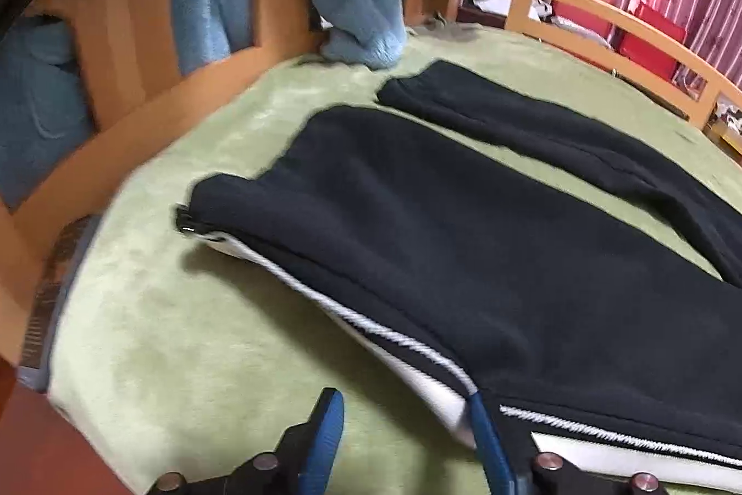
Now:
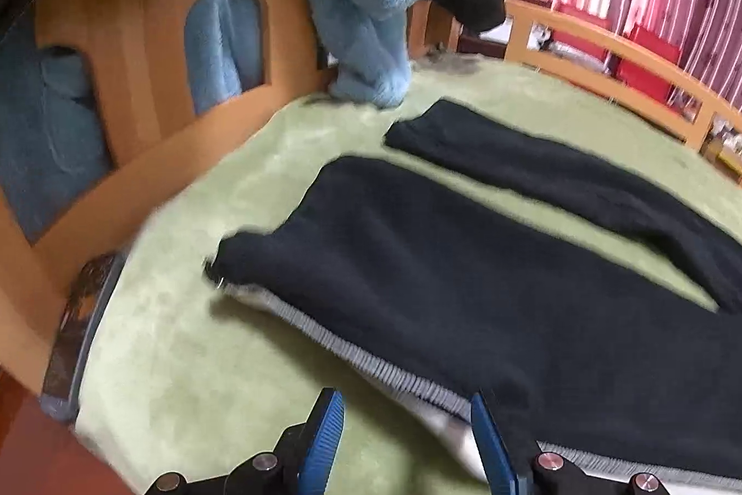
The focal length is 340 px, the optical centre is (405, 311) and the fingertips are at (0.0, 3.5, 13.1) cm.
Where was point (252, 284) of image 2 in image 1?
[223, 232]
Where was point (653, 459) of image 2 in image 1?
[660, 436]
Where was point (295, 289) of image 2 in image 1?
[272, 239]
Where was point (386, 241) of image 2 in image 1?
[374, 189]
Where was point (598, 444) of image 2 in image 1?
[600, 416]
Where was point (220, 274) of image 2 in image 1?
[190, 220]
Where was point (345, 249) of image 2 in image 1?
[331, 201]
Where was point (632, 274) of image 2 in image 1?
[635, 235]
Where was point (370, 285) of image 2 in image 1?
[356, 232]
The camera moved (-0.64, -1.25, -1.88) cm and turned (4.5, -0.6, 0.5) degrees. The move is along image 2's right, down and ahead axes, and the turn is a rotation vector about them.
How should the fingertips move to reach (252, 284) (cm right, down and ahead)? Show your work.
Match in image 1: (223, 232)
Lens distortion: too large to triangulate
Depth ≈ 17.7 cm
Right of the camera ≈ -8.6 cm
Down from the camera ≈ -1.5 cm
Offset = (right, down, depth) − fingertips = (-8.6, -1.5, 17.7) − (0.0, 3.5, 13.1) = (-8.6, -5.0, 4.6) cm
Would the fingertips close on that exact spot? no
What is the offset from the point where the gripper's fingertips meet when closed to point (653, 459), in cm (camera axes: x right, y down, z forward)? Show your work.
Match in image 1: (660, 436)
Lens distortion: too large to triangulate
Depth ≈ 15.8 cm
Right of the camera ≈ 15.9 cm
Down from the camera ≈ 9.5 cm
Offset = (right, down, depth) − fingertips = (15.9, 9.5, 15.8) − (0.0, 3.5, 13.1) = (15.9, 6.0, 2.7) cm
Would the fingertips close on that exact spot? no
